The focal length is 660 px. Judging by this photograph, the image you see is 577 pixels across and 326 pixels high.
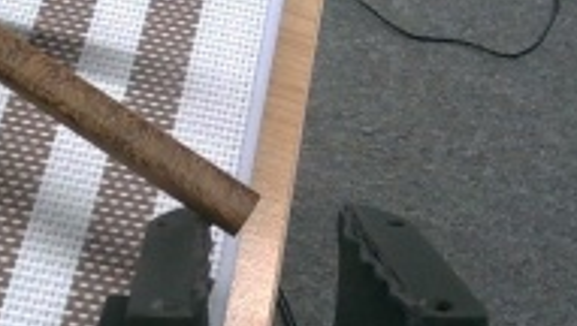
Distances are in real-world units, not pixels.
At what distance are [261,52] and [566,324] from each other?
2.630ft

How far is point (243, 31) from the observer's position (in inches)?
5.79

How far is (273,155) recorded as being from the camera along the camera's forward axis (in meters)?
0.16

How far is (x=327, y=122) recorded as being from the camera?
893 millimetres

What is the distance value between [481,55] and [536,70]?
3.16 inches

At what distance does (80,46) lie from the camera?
138 mm

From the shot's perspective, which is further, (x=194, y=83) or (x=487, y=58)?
(x=487, y=58)

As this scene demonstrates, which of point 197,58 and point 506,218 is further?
point 506,218

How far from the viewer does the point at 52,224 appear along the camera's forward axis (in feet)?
0.39

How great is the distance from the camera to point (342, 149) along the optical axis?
0.88m

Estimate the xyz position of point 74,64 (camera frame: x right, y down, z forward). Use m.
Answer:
(-0.045, -0.021, 0.136)

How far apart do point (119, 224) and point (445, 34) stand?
920mm

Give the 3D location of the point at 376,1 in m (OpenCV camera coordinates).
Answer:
(0.122, -0.231, 0.991)

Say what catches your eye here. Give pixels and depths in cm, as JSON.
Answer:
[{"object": "striped woven placemat", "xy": [16, 258], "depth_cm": 11.6}]

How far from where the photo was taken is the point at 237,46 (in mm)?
145

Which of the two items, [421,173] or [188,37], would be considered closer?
[188,37]

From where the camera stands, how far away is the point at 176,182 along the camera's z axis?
84mm

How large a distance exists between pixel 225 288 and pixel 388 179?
78.0 centimetres
